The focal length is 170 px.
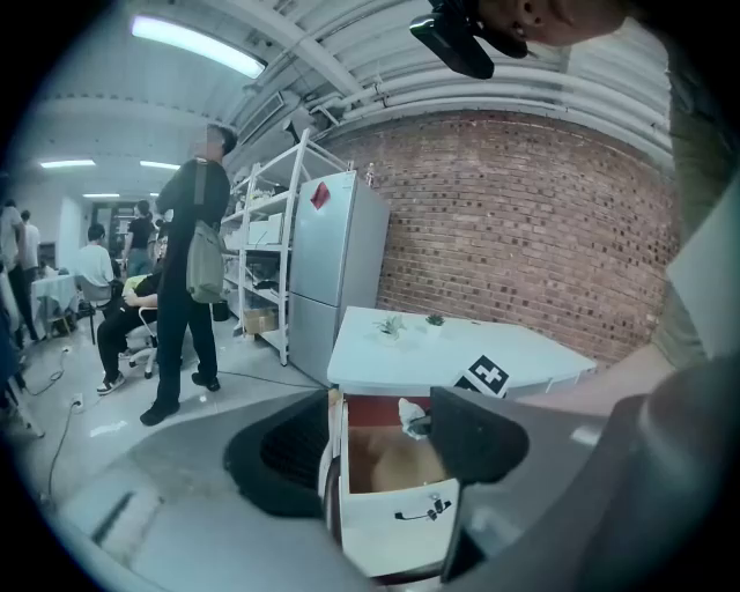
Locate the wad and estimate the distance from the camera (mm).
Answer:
(413, 417), 282 mm

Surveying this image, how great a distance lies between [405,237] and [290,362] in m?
1.445

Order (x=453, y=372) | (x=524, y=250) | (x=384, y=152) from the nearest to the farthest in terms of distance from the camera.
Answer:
(x=453, y=372) → (x=524, y=250) → (x=384, y=152)

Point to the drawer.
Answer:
(399, 526)

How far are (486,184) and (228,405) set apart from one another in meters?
2.282

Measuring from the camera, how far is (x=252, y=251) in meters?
1.787

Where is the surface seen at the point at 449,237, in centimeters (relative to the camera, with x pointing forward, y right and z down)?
(117.8, 55.7, -43.8)

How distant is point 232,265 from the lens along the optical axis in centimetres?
180.3

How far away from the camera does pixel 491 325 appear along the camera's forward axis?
0.874m

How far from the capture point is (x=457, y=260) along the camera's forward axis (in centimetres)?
117.1

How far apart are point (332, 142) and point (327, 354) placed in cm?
226.2

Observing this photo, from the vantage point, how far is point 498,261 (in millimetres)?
1023

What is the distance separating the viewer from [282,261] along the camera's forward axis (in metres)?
1.184

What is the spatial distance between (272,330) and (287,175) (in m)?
1.602

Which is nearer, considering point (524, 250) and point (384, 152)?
point (524, 250)

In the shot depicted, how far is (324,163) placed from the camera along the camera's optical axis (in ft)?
4.173

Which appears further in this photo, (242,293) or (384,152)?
(242,293)

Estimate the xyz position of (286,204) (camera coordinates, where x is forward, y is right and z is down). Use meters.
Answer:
(1.293, -0.740, -0.798)

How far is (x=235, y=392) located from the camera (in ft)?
3.034
